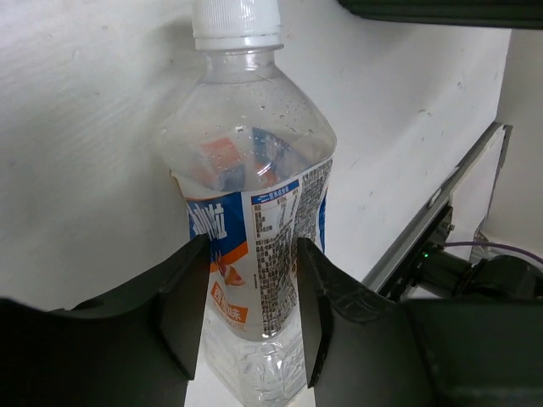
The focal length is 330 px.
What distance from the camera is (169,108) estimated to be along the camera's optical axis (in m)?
0.15

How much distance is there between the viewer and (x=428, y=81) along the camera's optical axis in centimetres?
32.3

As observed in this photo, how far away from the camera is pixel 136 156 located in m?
0.15

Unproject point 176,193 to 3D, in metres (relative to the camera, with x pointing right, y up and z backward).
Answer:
(-0.045, 0.007, -0.171)

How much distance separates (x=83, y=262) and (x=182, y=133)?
0.255 feet

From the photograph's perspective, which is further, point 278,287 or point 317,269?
point 278,287

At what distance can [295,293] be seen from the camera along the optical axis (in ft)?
0.53

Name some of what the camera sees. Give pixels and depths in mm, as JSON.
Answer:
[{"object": "bottle", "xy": [246, 153], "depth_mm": 117}]

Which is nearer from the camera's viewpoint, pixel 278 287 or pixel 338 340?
pixel 338 340

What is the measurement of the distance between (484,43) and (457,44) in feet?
0.25

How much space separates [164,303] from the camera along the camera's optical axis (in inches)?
3.16

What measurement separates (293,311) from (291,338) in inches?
0.75

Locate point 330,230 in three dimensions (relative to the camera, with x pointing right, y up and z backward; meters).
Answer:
(0.057, -0.020, -0.290)

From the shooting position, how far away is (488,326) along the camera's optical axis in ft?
0.10

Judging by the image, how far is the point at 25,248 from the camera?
0.13 m

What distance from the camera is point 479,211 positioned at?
2.168 feet

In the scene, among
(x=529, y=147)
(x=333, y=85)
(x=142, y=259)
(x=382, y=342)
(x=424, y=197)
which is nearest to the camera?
(x=382, y=342)

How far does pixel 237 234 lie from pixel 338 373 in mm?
76
